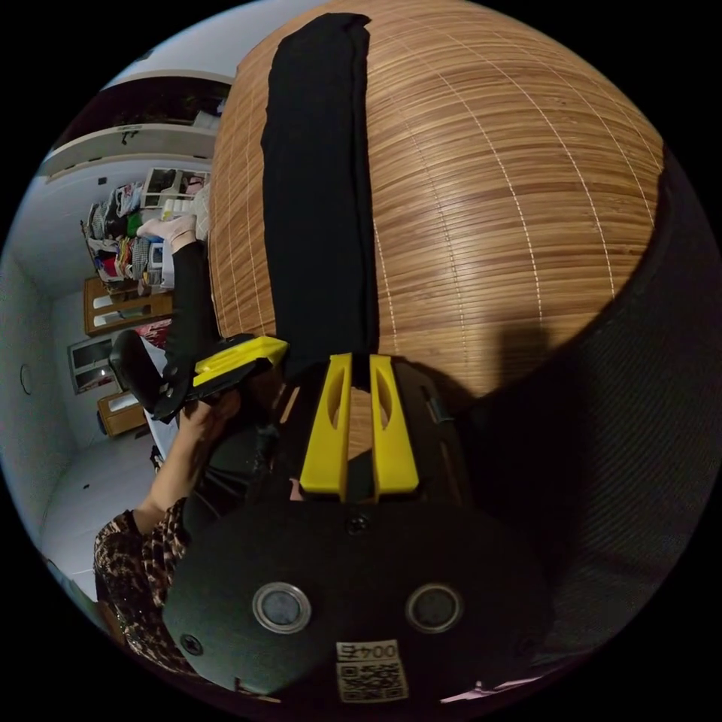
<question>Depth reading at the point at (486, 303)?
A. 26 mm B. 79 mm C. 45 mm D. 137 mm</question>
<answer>D.</answer>
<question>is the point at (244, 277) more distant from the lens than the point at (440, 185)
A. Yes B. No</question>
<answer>A.</answer>
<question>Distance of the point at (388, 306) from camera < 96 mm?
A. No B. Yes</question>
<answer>A.</answer>
